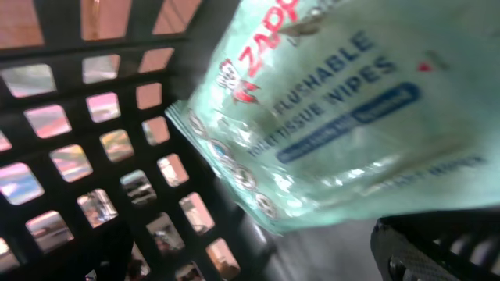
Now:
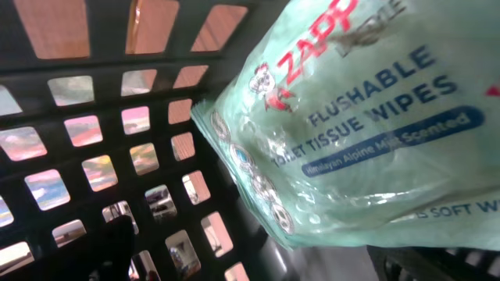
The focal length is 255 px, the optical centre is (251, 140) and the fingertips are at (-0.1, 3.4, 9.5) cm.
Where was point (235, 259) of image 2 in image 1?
[216, 235]
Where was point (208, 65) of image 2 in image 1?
[174, 47]
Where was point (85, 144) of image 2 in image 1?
[52, 134]
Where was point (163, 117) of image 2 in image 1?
[132, 103]
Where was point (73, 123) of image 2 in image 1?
[35, 114]
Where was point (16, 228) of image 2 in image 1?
out of view
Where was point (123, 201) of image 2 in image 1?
[99, 190]
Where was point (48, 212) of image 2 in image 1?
[21, 207]
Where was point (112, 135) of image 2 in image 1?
[79, 124]
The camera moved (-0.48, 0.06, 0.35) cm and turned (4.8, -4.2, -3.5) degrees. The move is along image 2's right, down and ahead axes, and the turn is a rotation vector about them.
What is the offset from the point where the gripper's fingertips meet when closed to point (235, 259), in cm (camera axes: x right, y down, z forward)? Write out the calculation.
In image 1: (216, 235)
Lens distortion: small
Corrected for the turn = (216, 235) rotated by (-4.8, 4.2, 3.5) degrees = (227, 257)
Shift in x = 227 − 235 = -8 px, too small to triangulate
Depth ≈ 15.9 cm
Right of the camera = (x − centre x) × depth ÷ focal length = (235 − 251) × 15.9 ÷ 255 = -1.0 cm
Down from the camera = (y − centre y) × depth ÷ focal length = (259 − 140) × 15.9 ÷ 255 = 7.4 cm
From the fingertips = (right, down, depth) − fingertips = (-1.0, 7.4, 15.9) − (-0.1, 3.4, 9.5) = (-0.9, 4.0, 6.4) cm
If I closed now, would that point be between the fingertips? no
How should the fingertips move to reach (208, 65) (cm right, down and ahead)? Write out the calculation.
In image 1: (174, 47)
Lens distortion: small
Corrected for the turn = (174, 47) rotated by (-4.8, 4.2, 3.5) degrees = (201, 68)
Shift in x = 201 − 208 = -7 px, too small to triangulate
Depth ≈ 11.3 cm
Right of the camera = (x − centre x) × depth ÷ focal length = (208 − 251) × 11.3 ÷ 255 = -1.9 cm
Down from the camera = (y − centre y) × depth ÷ focal length = (65 − 140) × 11.3 ÷ 255 = -3.3 cm
From the fingertips = (right, down, depth) − fingertips = (-1.9, -3.3, 11.3) − (-0.1, 3.4, 9.5) = (-1.8, -6.7, 1.8) cm
If I closed now, would that point be between the fingertips? no
